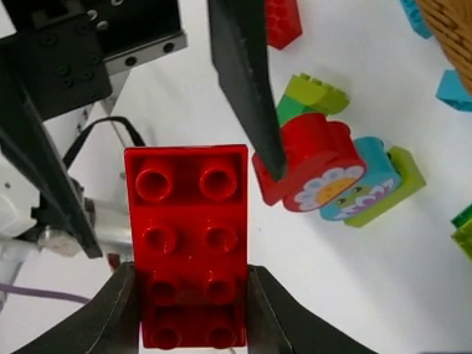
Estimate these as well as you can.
1. For a two-finger grasp, how wide is the red lego at 188,191 (millimeters)?
~30 mm.
2. What distance is the blue brick at 450,92 from the camera at (millimeters)?
~312 mm.
3. depth of the red lego at 188,191
(in millimeters)
~126 mm.
